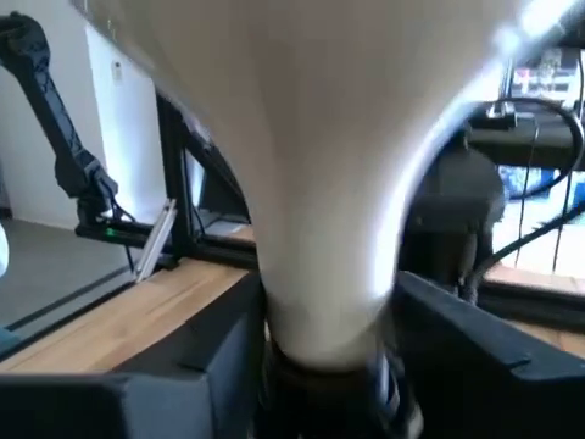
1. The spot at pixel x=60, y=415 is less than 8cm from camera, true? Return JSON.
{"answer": true}
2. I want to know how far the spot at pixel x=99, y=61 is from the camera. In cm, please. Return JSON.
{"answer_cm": 255.5}
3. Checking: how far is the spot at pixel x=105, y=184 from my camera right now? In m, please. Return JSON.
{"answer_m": 0.808}
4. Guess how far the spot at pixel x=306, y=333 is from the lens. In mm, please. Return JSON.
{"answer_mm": 90}
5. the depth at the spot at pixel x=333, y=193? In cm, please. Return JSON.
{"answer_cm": 7.2}
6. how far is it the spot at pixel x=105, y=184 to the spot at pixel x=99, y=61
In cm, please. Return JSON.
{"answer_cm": 217.6}
